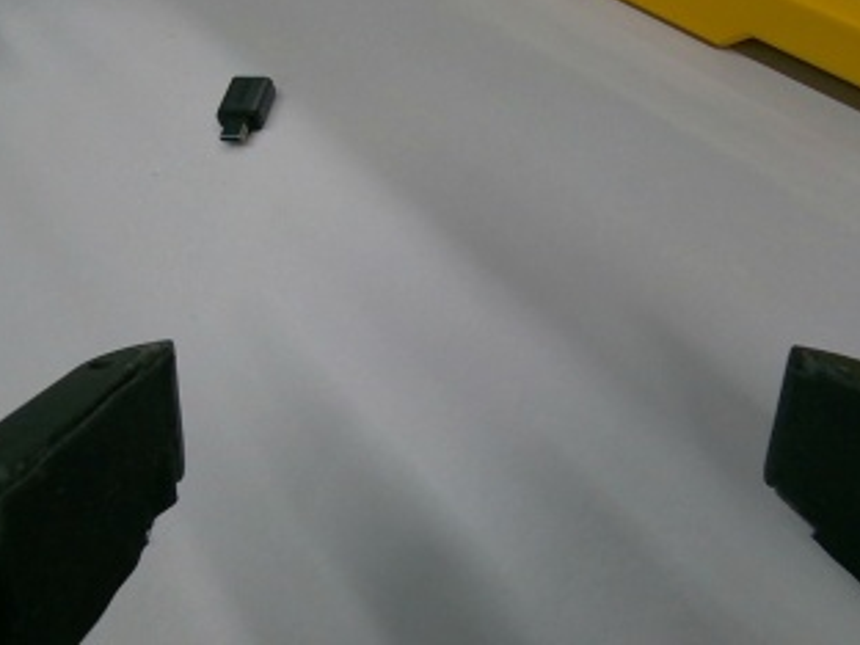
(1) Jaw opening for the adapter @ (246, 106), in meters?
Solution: 0.016 meters
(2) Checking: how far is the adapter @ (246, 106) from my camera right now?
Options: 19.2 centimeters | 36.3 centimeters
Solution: 19.2 centimeters
